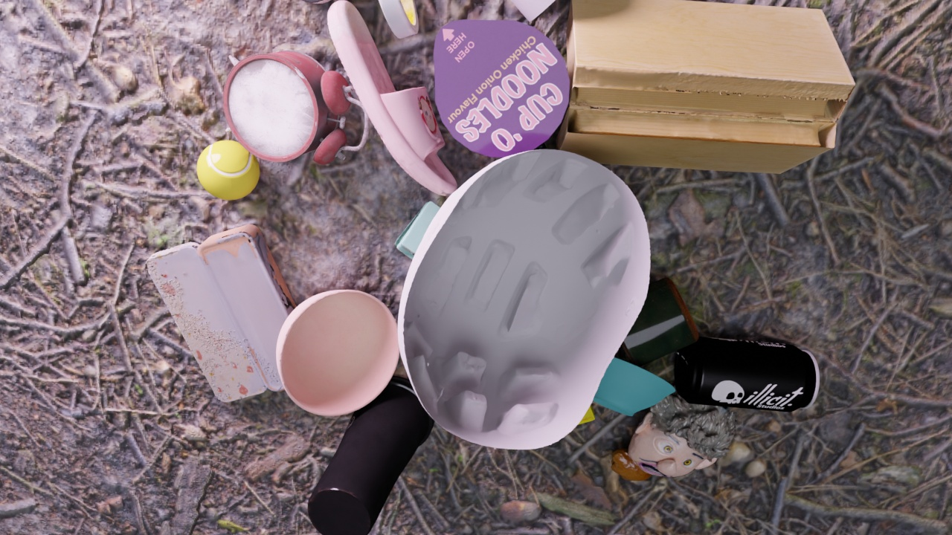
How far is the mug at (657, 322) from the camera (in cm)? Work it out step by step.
Edges: (617, 356), (693, 320)
True span ≈ 9.9 cm
Apparent span = sqrt((693 - 617)^2 + (356 - 320)^2) = 84 px
Focal length ≈ 680 px
Depth = focal length * true span / apparent span = 680 * 9.9 / 84 = 80.1 cm
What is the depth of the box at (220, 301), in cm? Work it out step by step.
Edges: (205, 240), (277, 391)
True span ≈ 20.8 cm
Apparent span = sqrt((277 - 205)^2 + (391 - 240)^2) = 167 px
Depth = focal length * true span / apparent span = 680 * 20.8 / 167 = 84.7 cm
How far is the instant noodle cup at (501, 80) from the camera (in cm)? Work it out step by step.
Edges: (500, 20), (500, 158)
True span ≈ 13.5 cm
Apparent span = 158 - 20 = 138 px
Depth = focal length * true span / apparent span = 680 * 13.5 / 138 = 66.5 cm
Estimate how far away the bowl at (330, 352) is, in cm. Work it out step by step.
Edges: (337, 289), (337, 415)
True span ≈ 15.1 cm
Apparent span = 415 - 289 = 126 px
Depth = focal length * true span / apparent span = 680 * 15.1 / 126 = 81.5 cm
